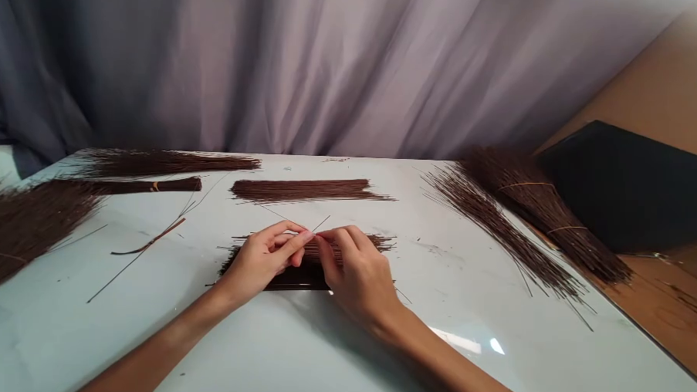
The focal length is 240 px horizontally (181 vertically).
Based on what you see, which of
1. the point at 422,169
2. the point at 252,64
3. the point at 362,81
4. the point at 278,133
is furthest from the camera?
the point at 422,169

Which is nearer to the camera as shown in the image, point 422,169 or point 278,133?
point 278,133

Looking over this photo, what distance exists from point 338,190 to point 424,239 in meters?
0.196

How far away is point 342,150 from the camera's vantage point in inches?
24.85

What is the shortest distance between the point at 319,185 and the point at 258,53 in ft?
1.182

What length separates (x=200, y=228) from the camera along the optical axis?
1.276 feet

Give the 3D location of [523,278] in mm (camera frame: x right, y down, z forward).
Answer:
(250, 155, 433)

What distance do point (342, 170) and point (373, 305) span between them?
40.1cm

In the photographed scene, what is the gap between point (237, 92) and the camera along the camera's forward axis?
45.1 cm

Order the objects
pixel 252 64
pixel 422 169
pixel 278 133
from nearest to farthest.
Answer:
pixel 252 64 → pixel 278 133 → pixel 422 169

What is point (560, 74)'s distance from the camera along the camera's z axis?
505 millimetres

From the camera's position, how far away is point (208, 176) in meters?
0.497

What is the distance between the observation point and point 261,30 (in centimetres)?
34.6

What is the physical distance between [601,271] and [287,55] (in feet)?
2.253

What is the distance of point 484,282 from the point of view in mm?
416

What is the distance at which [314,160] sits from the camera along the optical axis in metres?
0.626

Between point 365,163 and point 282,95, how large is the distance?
0.310 m

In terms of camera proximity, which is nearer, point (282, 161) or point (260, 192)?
point (260, 192)

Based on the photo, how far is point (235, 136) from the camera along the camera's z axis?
55.0cm

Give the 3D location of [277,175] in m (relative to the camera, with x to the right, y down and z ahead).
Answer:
(-0.165, -0.062, 0.538)

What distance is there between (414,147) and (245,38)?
1.772 ft

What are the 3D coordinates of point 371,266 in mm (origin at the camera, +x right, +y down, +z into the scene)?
(21, 99, 285)
